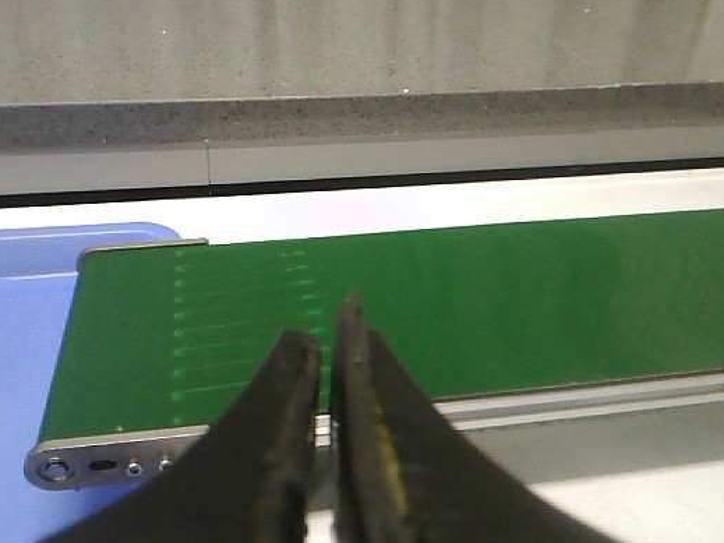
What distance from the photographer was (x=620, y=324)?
391 millimetres

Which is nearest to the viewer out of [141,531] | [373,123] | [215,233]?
[141,531]

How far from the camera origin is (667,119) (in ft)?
2.189

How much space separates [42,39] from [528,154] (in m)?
0.501

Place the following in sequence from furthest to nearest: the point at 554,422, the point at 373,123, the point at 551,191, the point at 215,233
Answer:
the point at 551,191 > the point at 373,123 > the point at 215,233 > the point at 554,422

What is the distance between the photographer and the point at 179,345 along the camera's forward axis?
362 mm

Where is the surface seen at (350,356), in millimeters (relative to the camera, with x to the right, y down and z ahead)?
(-2, 13, 105)

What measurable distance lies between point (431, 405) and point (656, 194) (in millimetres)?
635

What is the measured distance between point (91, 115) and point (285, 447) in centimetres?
53.8

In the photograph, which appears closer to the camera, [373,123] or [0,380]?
[0,380]

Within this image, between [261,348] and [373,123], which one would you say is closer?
[261,348]

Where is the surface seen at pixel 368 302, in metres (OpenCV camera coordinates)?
(0.004, 0.018, 0.398)

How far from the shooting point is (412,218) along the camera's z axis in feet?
1.989

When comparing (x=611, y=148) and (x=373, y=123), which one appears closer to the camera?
(x=373, y=123)

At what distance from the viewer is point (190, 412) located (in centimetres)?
32.5

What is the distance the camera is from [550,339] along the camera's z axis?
0.378 meters

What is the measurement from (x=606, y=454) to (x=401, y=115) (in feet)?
1.087

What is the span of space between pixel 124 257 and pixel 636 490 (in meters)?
0.322

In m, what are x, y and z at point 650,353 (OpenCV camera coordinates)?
(0.151, 0.042, 0.373)

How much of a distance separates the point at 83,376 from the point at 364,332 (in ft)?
0.881

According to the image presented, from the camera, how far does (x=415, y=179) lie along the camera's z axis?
2.149 feet

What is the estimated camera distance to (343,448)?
0.309ft

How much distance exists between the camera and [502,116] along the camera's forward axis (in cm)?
63.0
